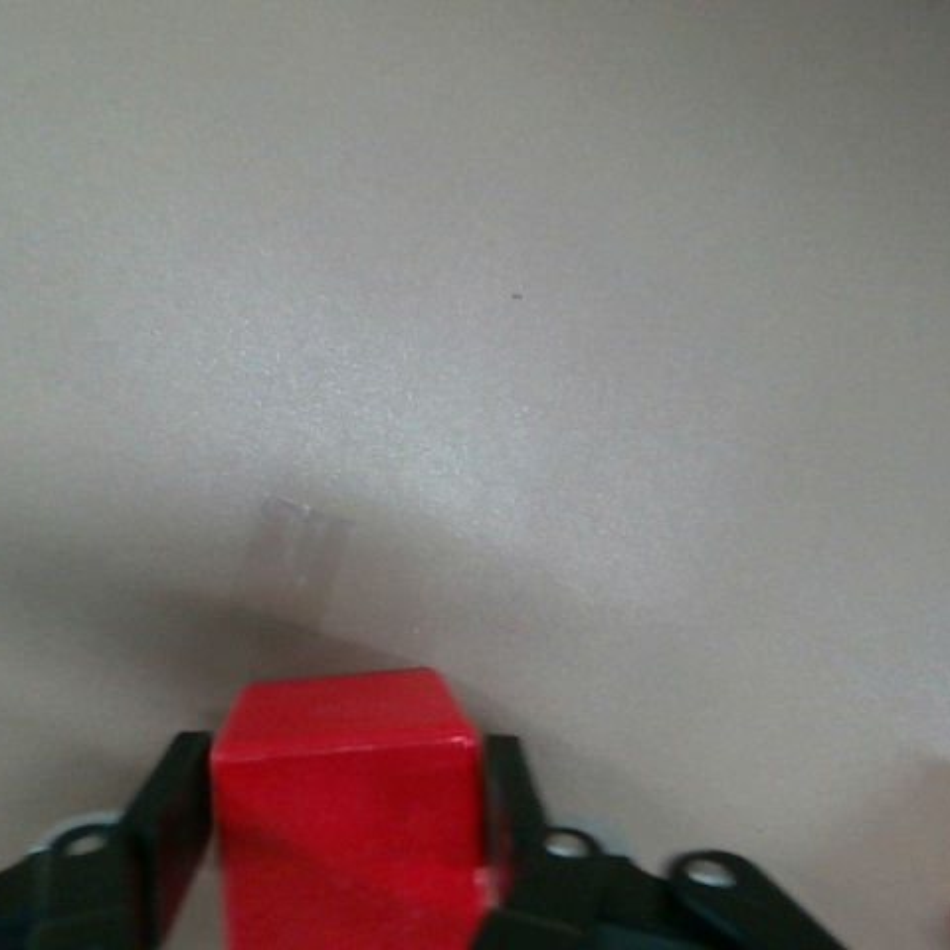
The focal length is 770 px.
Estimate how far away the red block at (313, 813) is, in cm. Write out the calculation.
Actual size ≈ 4.9 cm
Edge pixels: (216, 817), (481, 807)
Size in pixels = √((481 - 216)² + (817 - 807)²) = 265 px
Distance = focal length · actual size / size in pixels = 770 · 4.9 / 265 = 14.2 cm
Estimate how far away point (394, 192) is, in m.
0.189
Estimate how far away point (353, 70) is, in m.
0.188
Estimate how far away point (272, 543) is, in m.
0.186
